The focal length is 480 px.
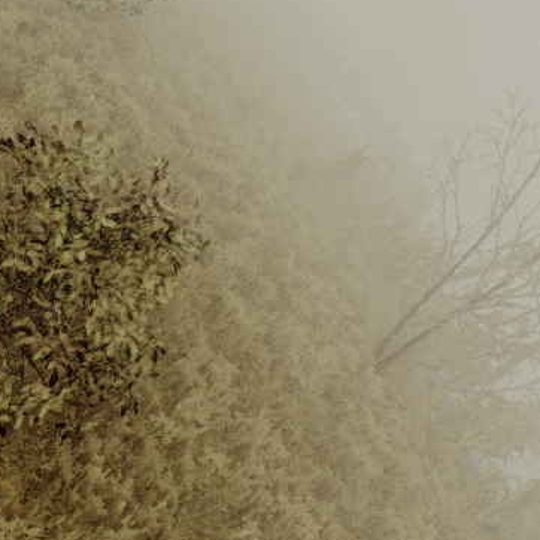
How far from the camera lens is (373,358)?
34.2 ft

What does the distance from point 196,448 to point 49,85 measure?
5.32m

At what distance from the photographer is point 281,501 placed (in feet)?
19.8

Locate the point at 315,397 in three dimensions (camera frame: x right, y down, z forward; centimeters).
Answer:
(73, 183, 748)

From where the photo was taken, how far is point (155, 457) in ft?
17.6

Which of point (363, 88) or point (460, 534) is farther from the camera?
point (363, 88)

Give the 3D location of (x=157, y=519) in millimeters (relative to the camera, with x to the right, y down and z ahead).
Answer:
(-1071, 2449, 5518)

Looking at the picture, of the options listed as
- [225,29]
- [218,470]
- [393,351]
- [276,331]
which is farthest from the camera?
[225,29]

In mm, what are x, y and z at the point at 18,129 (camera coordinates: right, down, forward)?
(-3465, -2030, 6991)

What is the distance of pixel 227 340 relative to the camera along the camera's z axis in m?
7.43

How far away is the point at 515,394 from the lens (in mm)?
18567

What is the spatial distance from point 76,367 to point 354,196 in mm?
12092

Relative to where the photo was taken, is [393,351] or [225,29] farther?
[225,29]

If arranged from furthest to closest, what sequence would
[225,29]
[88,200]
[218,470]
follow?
[225,29] → [218,470] → [88,200]

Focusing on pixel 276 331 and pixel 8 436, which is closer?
pixel 8 436

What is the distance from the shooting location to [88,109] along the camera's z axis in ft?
27.5

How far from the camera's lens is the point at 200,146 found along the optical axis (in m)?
10.1

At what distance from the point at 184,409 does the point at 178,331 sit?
959 mm

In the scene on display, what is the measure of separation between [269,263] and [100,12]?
20.9 feet

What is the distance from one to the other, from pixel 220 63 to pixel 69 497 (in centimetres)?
1195

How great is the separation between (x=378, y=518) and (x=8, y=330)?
19.1 feet

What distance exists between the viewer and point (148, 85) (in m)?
9.76
